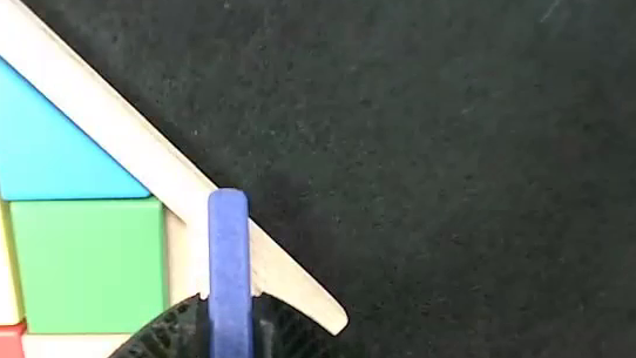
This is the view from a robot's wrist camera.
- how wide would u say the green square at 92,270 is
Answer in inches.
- 1.5 inches.
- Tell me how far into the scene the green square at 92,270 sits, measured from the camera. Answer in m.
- 0.142 meters.
